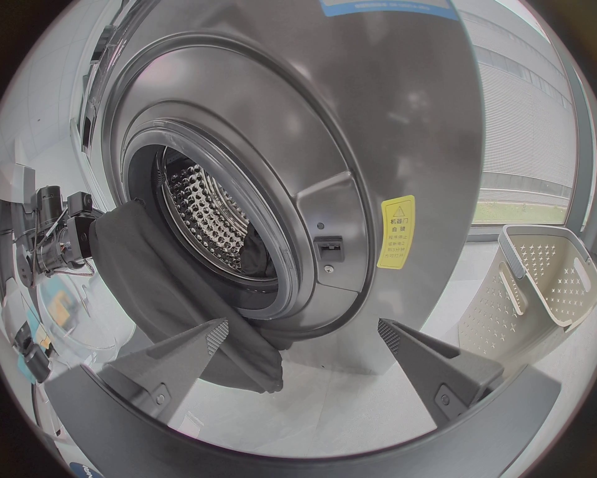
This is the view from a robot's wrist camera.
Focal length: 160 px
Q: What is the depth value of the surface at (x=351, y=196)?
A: 9.2 cm
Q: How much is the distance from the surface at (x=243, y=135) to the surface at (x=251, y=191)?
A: 4.0 cm
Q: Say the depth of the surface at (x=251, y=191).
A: 11.4 cm
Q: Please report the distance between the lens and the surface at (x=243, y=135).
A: 9.2 cm
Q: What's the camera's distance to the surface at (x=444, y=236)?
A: 8.2 cm
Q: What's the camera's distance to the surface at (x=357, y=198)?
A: 9.1 cm
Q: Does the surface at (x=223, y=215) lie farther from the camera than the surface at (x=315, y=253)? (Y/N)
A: Y
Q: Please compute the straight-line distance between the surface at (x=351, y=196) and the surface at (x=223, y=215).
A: 39.6 cm
